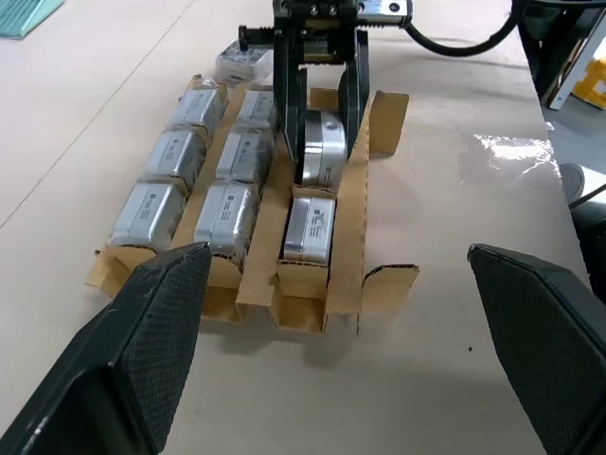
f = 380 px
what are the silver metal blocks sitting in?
the silver blocks are sitting in cardboard holders on the table.
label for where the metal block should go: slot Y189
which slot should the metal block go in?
the metal block should go in slot Y189.
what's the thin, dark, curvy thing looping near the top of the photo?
a black cable
Which has the larger depth value, point <105, 276> or point <525, 225>?
point <525, 225>
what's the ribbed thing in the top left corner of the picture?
a teal plastic item, only partly in view
